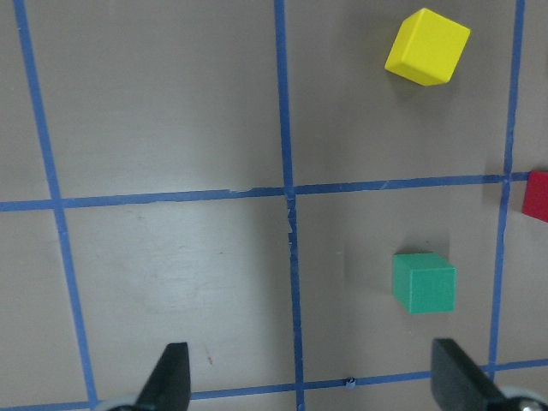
Weighing the yellow cube against the red block at (535, 205) for camera distance, the nearer is the yellow cube.
In reality, the green block at (423, 277) is 7.1 cm wide.
